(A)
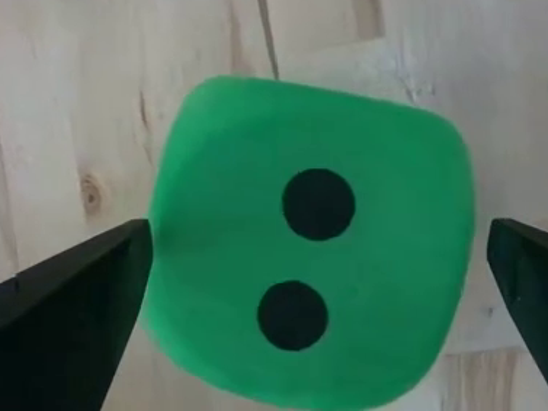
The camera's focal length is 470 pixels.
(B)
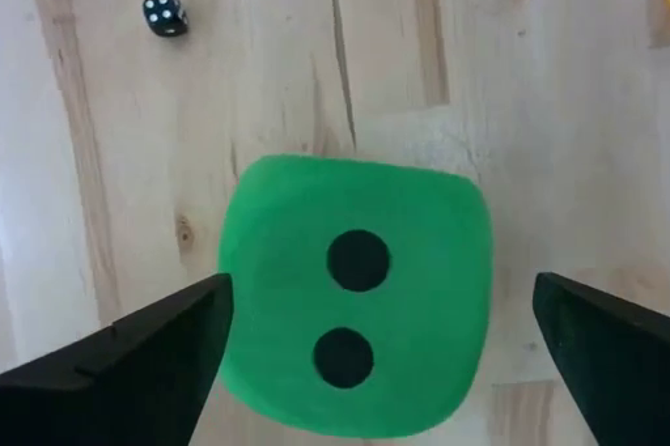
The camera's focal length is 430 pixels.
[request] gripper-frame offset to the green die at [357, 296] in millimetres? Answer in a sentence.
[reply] The move that takes the tool tip to the green die at [357, 296], in its own frame, is 7 millimetres left, 4 millimetres down and 2 millimetres forward.
